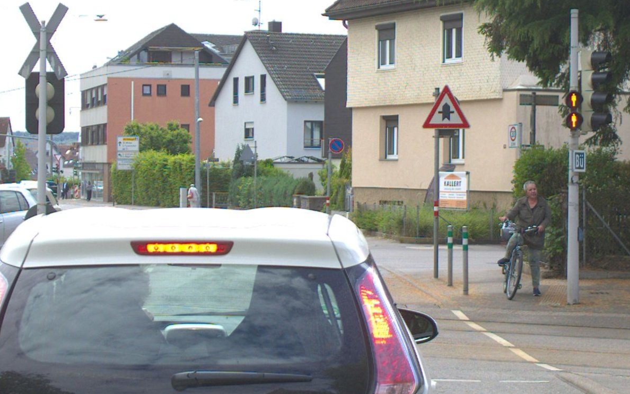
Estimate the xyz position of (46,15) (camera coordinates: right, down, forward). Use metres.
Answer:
(-4.39, -2.95, 29.64)

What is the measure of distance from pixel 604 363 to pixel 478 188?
31.9 metres

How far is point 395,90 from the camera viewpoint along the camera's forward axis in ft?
186

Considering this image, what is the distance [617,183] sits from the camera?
29145 mm

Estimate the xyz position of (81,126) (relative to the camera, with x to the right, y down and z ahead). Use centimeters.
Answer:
(-386, -116, 2999)

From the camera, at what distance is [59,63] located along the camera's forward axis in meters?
29.5

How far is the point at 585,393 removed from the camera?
1534 cm

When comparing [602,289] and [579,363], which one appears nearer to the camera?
[579,363]

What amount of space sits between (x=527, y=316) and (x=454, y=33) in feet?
99.2

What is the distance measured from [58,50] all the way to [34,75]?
585 mm

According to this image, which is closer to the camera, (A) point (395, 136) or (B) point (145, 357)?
(B) point (145, 357)

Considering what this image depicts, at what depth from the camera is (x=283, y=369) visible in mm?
5241

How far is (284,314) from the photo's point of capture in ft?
16.8

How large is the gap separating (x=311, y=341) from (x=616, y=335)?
56.1 feet

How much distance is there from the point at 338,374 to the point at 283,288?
31cm

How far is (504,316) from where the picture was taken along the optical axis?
24.0 m

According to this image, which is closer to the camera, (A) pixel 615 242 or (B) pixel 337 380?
(B) pixel 337 380

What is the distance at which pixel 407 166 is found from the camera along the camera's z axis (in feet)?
185

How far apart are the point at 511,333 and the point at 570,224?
7.94 m

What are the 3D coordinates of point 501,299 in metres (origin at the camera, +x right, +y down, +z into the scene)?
(2.67, 1.45, 26.01)

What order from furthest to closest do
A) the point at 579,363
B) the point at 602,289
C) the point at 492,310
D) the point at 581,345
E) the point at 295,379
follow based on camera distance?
1. the point at 602,289
2. the point at 492,310
3. the point at 581,345
4. the point at 579,363
5. the point at 295,379

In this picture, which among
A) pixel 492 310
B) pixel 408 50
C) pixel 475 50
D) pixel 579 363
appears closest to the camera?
pixel 579 363

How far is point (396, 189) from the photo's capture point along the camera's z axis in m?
57.1
